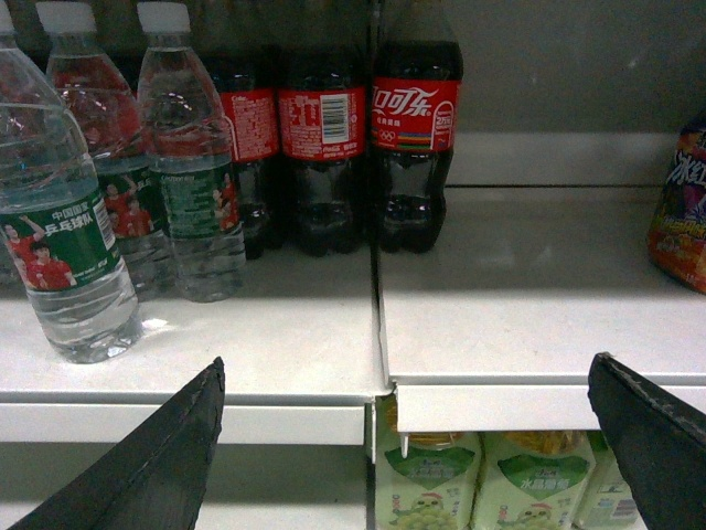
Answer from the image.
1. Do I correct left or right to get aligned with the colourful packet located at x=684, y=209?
right
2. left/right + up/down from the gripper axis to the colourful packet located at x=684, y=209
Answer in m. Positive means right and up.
0.261, -0.070
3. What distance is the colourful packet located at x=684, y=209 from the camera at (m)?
0.374
